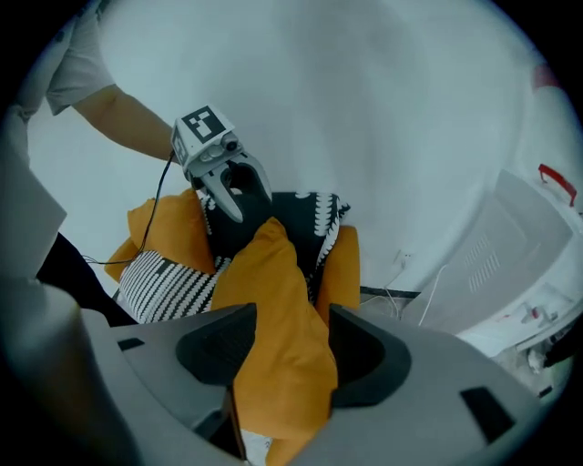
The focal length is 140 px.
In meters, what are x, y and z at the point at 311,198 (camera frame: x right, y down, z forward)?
(0.057, -0.111, 0.403)

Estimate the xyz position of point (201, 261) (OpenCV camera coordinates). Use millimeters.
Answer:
(-405, 115, 542)

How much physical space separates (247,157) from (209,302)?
1.761 feet

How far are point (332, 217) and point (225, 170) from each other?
1.000ft

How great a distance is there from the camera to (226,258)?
636 mm

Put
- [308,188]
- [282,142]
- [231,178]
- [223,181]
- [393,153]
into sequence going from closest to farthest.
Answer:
[223,181] → [231,178] → [393,153] → [282,142] → [308,188]

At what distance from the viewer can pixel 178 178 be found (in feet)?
1.868

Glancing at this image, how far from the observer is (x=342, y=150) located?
0.325 meters

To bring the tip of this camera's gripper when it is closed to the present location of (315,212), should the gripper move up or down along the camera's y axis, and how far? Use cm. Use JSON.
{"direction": "up", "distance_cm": 12.3}

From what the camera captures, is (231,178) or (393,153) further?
(393,153)

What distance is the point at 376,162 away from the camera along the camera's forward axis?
0.316 metres

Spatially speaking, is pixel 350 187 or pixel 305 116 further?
pixel 350 187

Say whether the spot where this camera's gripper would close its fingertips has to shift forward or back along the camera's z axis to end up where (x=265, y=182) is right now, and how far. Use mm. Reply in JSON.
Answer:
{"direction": "forward", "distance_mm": 132}

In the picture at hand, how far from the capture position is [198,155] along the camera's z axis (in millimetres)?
157

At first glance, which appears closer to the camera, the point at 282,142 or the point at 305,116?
the point at 305,116

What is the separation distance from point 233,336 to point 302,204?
39.0cm

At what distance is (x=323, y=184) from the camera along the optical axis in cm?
41.1

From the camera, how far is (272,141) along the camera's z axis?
0.357m

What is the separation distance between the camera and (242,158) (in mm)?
213

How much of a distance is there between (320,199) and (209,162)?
0.302 metres

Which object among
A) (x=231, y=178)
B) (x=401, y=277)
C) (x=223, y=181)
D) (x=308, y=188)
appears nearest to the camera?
(x=223, y=181)

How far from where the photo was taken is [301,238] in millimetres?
454

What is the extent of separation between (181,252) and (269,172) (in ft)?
1.664

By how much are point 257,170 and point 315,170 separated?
222 millimetres

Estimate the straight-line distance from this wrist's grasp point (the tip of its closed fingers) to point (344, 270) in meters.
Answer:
0.263

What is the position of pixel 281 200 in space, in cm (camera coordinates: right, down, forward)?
(-3.9, -11.4, 43.9)

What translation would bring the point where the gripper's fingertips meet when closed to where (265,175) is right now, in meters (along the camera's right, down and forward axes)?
(-0.044, -0.165, 0.133)
